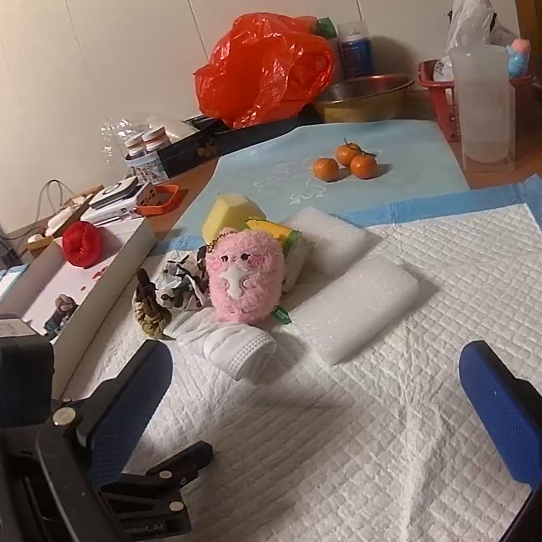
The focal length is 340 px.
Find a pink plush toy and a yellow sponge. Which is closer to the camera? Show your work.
Pink plush toy: pixel (246, 264), depth ≈ 25.2 cm
Yellow sponge: pixel (230, 211), depth ≈ 32.4 cm
Depths: 25.2 < 32.4
Closer: pink plush toy
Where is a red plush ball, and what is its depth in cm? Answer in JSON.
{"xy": [82, 241], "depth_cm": 42.2}
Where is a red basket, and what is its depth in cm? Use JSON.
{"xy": [441, 90], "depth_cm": 41.7}
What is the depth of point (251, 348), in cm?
22.2
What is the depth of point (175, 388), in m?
0.239
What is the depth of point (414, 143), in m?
0.497
